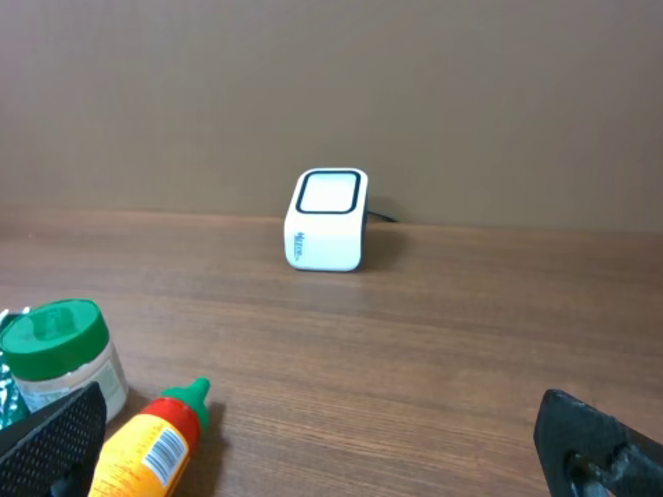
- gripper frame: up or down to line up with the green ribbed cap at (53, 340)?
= down
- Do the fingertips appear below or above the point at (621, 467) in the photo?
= above
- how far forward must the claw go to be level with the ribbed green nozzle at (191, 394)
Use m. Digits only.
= 0.171
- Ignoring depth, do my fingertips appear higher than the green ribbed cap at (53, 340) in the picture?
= no
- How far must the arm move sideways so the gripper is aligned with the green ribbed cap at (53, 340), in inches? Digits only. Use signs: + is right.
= -7.1
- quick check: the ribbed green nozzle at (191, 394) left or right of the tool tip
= left
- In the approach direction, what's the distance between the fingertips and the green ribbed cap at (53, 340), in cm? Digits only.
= 17.1
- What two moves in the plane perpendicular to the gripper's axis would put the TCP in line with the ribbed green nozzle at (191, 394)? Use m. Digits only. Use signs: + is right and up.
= [-0.092, -0.153]
